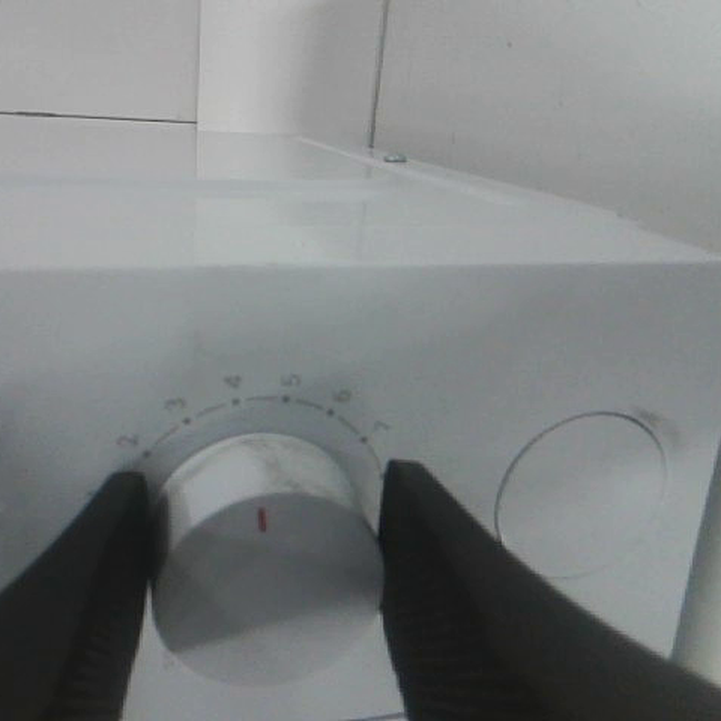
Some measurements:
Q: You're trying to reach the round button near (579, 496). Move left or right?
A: Right
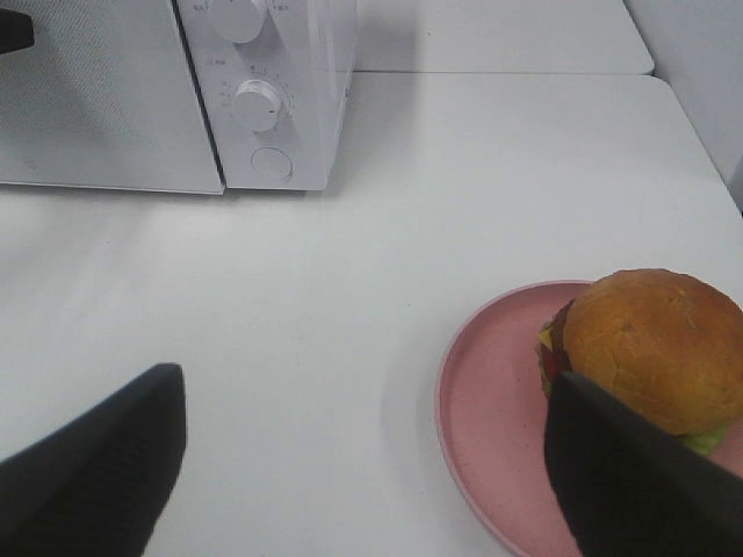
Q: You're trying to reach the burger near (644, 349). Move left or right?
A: Right
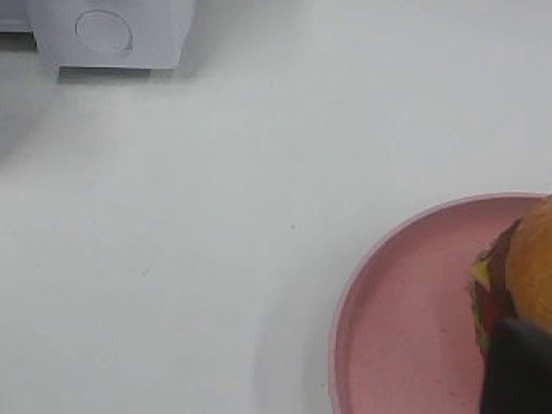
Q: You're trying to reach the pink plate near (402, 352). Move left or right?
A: Right
